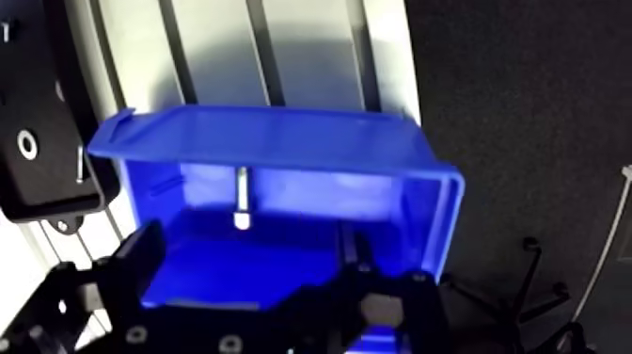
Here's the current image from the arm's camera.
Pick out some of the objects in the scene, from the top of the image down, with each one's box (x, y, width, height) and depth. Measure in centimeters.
1. black plastic tray: [0, 0, 120, 222], 19.4 cm
2. blue plastic bin: [88, 105, 377, 203], 21.4 cm
3. metal washer: [17, 130, 22, 30], 21.1 cm
4. metal bolt: [233, 167, 18, 64], 21.1 cm
5. metal bolt: [126, 326, 22, 19], 8.1 cm

